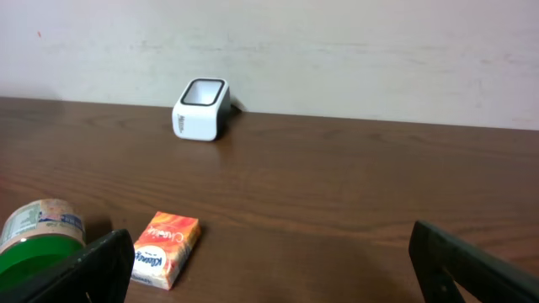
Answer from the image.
the orange box at x=165, y=242 sideways correction (mm):
103 left
the orange box at x=165, y=242 forward offset from the fingertips along the tool axis (mm):
137
